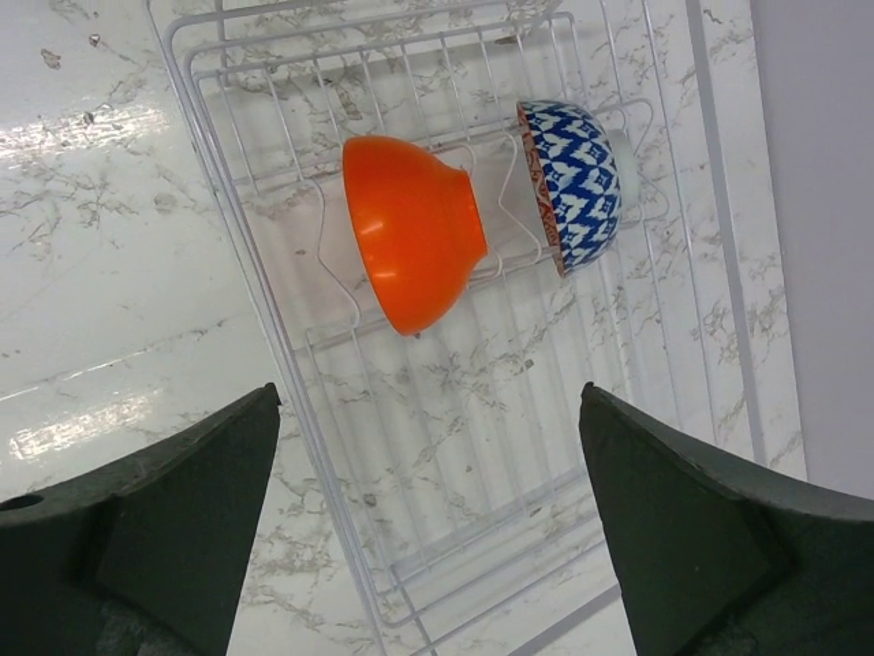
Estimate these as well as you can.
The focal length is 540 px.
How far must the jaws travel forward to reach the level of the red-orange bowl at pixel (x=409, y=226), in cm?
12.1cm
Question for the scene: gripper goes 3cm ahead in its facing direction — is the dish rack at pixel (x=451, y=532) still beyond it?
yep
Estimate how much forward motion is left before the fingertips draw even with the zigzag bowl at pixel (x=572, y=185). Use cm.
16.9cm
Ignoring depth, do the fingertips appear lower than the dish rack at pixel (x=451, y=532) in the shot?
nope
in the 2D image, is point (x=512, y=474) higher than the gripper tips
nope
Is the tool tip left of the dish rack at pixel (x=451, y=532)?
yep
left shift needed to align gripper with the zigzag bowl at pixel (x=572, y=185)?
nope
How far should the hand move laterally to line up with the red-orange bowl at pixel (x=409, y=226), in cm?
left by 0.9cm
